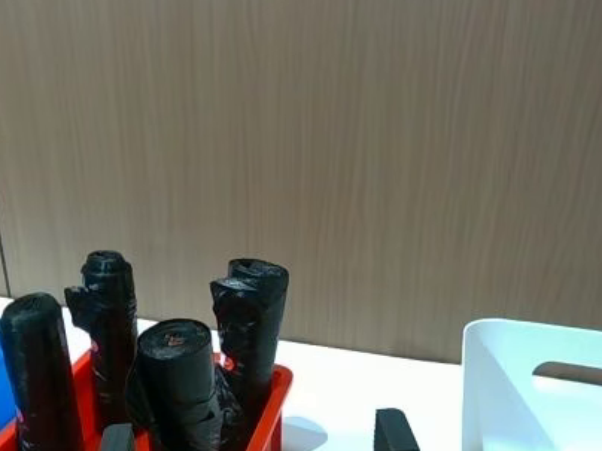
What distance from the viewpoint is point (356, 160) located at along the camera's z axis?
0.576 meters

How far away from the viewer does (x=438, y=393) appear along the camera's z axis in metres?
0.570

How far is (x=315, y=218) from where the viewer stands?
60.4 cm

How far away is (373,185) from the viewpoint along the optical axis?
0.580 metres

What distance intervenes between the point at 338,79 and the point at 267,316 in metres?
0.249

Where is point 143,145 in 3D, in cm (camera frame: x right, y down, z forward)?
(-16.8, -8.6, 61.7)

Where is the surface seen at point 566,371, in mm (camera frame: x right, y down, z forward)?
(260, 144, 596)

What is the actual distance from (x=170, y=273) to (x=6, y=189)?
22.4 centimetres

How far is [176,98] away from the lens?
594mm

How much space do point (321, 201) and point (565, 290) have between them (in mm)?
244

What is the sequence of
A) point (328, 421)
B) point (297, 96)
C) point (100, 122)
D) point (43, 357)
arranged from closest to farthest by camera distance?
point (43, 357) < point (328, 421) < point (297, 96) < point (100, 122)

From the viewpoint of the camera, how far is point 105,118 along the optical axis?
2.024 feet

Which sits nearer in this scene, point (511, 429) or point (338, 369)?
point (511, 429)

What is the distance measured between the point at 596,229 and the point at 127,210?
468 millimetres

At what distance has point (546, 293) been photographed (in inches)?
22.75

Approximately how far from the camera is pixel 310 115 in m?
0.572

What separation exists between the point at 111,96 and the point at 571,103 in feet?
1.432

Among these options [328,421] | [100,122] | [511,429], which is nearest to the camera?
[511,429]

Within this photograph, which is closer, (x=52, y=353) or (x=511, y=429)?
(x=52, y=353)

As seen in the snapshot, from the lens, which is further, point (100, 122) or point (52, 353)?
point (100, 122)

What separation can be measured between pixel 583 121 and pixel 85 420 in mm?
488

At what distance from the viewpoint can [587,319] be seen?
578 millimetres

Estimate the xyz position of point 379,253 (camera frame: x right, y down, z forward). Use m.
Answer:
(0.078, 0.029, 0.601)
